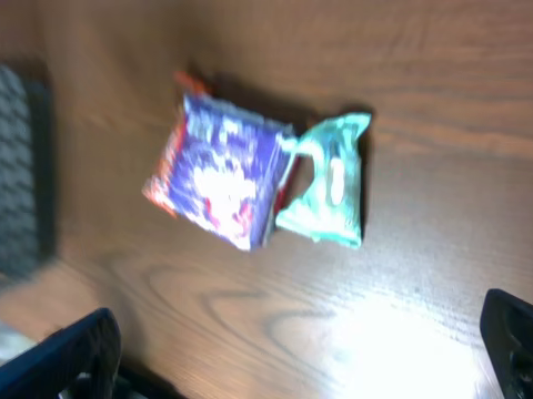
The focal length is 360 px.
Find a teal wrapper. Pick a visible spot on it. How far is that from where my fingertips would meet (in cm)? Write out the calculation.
Where the fingertips would meet: at (288, 330), depth ≈ 9.5 cm
Teal wrapper: at (322, 215), depth ≈ 32.7 cm
Forward = object depth - fingertip depth = 32.7 - 9.5 = 23.2 cm
Right of the fingertips ≈ 3.1 cm
Down from the fingertips ≈ -1.9 cm
Total distance = √(forward² + right² + down²) = √(23.2² + 3.1² + (-1.9)²) = 23.5 cm
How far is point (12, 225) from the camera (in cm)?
55.0
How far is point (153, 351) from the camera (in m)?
0.540
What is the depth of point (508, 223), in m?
0.293
